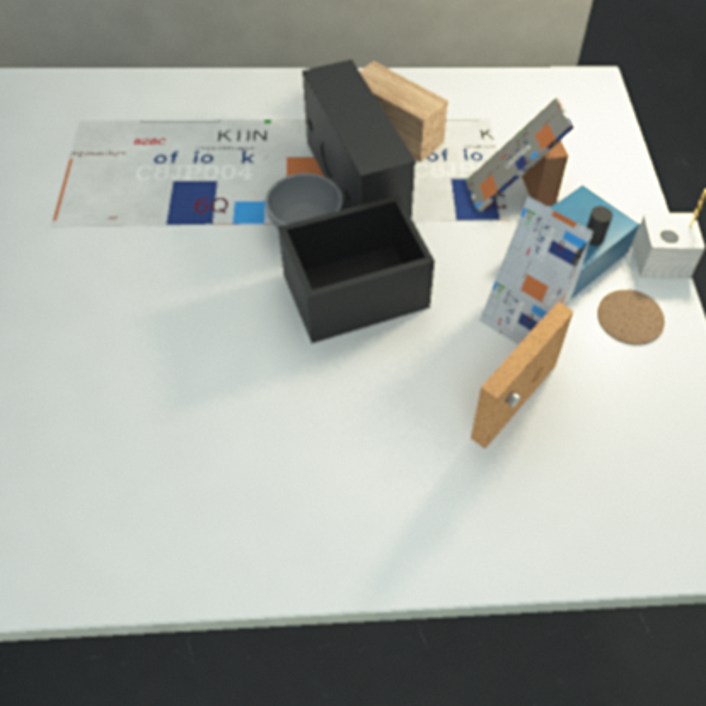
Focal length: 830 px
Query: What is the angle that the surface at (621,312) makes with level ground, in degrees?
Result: 0
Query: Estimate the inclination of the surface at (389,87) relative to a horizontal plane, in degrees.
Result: 1
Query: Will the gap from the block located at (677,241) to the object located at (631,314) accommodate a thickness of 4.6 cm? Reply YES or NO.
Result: NO.
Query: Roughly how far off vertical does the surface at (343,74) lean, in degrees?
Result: 90
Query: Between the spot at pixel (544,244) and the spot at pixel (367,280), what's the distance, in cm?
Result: 20.7
